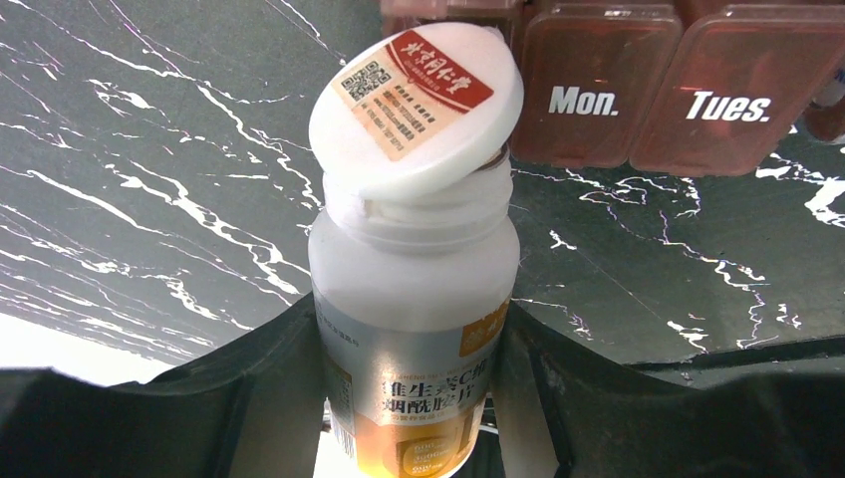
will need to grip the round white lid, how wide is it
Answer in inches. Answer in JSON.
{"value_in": 1.5}
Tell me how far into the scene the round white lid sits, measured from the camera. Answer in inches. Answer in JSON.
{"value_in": 2.8}
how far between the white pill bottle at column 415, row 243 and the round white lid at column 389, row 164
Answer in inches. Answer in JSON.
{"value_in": 0.6}
